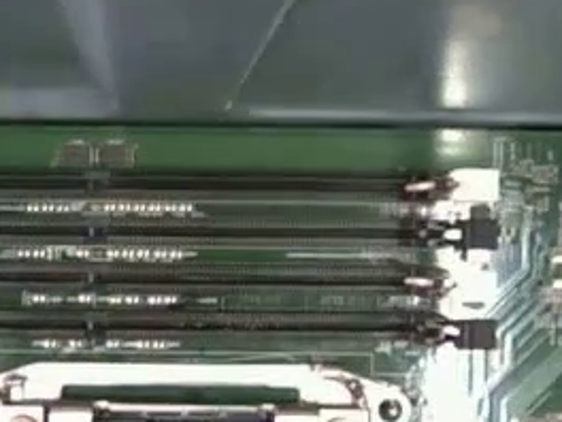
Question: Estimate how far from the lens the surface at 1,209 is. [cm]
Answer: 18.0

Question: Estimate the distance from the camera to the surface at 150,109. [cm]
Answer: 17.5

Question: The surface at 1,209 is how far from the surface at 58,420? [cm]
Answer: 4.8

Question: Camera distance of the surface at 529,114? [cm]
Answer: 19.2

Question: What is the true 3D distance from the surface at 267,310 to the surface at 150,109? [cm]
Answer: 5.1

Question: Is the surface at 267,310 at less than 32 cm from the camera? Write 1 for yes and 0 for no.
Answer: 1

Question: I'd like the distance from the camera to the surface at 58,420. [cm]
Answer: 17.6

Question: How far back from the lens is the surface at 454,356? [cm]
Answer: 19.7

